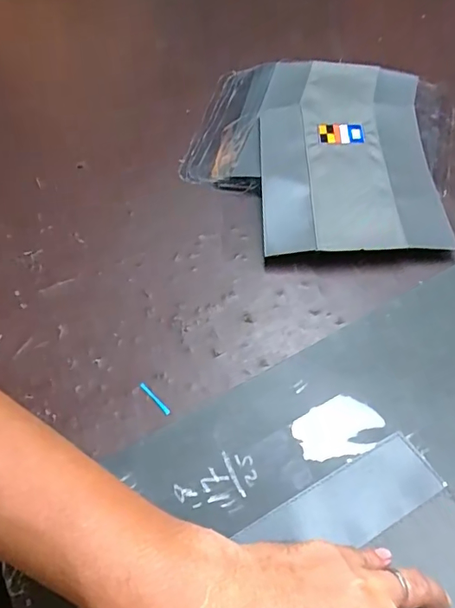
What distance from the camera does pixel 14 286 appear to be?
18.71 inches

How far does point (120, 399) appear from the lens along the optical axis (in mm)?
396

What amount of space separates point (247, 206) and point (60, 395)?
258mm

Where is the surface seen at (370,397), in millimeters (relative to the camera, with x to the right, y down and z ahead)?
(111, 72, 381)

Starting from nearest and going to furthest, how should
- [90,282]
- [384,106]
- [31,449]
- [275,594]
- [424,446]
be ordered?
[275,594] → [31,449] → [424,446] → [90,282] → [384,106]

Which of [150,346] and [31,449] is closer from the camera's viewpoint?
[31,449]

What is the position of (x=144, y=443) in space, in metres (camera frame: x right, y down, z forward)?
(-0.063, 0.106, 0.370)

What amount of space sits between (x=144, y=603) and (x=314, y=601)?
77 mm

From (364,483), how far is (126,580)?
0.189 metres

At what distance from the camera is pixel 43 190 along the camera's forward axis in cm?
58.3

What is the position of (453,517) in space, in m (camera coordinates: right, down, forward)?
(0.150, 0.141, 0.323)

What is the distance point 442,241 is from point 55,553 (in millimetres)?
398

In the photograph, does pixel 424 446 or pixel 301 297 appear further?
pixel 301 297

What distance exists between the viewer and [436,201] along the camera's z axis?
48.7cm

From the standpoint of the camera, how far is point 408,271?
44.7cm

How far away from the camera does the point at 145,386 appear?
40.1 cm

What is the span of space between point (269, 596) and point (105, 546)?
0.077 m

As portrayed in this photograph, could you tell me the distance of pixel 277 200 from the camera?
495 mm

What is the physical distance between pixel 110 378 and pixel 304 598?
24.0cm

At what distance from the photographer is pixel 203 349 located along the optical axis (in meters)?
0.417

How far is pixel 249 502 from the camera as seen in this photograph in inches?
13.38

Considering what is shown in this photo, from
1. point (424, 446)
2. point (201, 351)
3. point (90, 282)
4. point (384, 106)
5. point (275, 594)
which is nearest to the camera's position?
point (275, 594)

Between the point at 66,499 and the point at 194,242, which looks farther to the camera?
the point at 194,242
